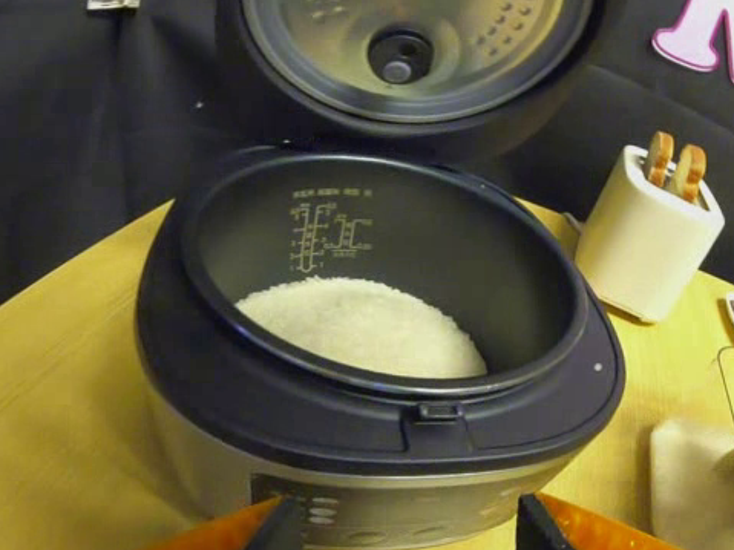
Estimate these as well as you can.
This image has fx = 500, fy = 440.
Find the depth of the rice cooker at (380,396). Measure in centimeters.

16.5 cm

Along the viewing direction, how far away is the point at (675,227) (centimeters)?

42.9 cm

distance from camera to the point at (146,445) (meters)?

0.277 m

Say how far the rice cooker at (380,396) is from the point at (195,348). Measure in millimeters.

70 mm

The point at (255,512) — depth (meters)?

0.128 m

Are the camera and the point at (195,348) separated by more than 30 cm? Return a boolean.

false

